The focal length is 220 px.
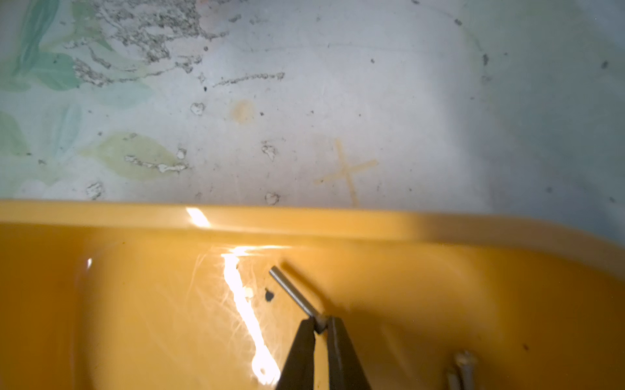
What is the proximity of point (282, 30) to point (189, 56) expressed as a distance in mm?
56

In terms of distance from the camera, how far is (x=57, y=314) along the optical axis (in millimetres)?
121

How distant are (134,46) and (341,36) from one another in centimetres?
12.3

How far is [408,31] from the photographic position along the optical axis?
109 millimetres

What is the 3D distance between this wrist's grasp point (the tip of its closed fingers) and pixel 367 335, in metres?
0.027

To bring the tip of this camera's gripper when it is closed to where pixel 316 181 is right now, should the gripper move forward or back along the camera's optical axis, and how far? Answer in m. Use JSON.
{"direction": "forward", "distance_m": 0.018}

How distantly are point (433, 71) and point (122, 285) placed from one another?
0.197 metres

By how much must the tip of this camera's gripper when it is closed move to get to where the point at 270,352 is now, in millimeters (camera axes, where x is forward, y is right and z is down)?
(16, -24, 20)

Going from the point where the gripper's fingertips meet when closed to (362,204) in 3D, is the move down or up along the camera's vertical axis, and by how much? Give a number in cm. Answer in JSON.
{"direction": "up", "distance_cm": 4.9}

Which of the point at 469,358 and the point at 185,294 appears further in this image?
the point at 185,294

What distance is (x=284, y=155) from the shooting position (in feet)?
0.381

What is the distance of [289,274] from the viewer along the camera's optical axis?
0.110 metres

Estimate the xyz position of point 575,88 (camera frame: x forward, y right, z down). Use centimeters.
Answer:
(9.8, 11.6, -4.8)

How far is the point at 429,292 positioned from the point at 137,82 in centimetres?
19.2

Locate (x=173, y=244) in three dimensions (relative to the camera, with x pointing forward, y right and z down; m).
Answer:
(0.119, -0.077, 0.022)

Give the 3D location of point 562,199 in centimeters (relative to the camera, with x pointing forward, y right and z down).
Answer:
(9.7, 11.0, -0.2)

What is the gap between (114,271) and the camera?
4.90 inches

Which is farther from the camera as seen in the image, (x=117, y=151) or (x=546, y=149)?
(x=117, y=151)

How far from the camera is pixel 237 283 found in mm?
114

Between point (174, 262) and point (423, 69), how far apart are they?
160mm

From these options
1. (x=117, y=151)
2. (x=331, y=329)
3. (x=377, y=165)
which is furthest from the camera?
(x=117, y=151)

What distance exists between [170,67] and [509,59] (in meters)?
0.177

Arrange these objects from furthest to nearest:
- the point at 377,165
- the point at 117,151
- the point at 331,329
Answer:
1. the point at 117,151
2. the point at 377,165
3. the point at 331,329

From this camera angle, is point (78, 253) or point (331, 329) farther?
point (78, 253)

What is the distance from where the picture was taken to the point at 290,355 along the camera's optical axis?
0.239 feet

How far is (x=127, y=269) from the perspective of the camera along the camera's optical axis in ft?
0.405

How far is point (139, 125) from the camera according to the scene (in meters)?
0.129
